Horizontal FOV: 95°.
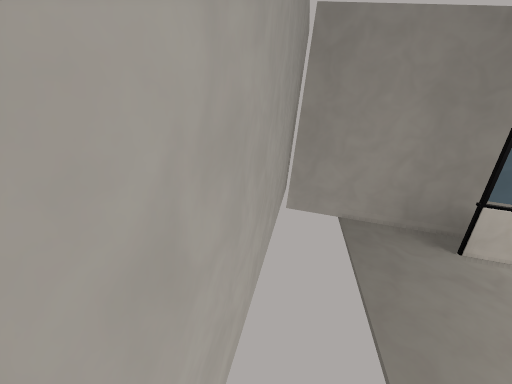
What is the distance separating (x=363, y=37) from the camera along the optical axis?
10.396ft

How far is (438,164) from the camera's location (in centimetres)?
343.8

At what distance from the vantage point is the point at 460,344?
1.835 metres

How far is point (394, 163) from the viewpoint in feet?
11.664

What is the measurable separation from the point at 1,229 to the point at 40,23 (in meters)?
0.171

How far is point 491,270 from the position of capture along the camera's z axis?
287.9 centimetres

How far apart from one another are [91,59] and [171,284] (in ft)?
1.387

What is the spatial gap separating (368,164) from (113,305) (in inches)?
152.22

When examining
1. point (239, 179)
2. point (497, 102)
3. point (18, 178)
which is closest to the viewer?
point (18, 178)

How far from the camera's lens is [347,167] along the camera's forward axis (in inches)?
146.16

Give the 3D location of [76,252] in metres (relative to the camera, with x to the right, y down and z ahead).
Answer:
(-0.199, 0.067, 0.263)

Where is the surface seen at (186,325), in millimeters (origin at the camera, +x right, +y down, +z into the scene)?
(-184, 354, 628)

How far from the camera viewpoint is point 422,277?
2.607m

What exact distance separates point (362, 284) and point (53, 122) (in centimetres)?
270.9

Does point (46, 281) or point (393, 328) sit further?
point (393, 328)

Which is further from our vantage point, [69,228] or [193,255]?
[193,255]

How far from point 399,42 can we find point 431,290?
3.046 m

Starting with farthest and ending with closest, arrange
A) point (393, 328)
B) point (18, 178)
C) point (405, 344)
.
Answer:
point (393, 328)
point (405, 344)
point (18, 178)

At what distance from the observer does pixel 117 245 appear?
325 mm

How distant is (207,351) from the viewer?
2.889ft

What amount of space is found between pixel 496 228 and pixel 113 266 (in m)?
4.154

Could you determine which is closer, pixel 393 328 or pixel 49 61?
pixel 49 61

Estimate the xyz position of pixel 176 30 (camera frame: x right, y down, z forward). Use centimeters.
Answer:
(-12.7, -25.8, 37.8)
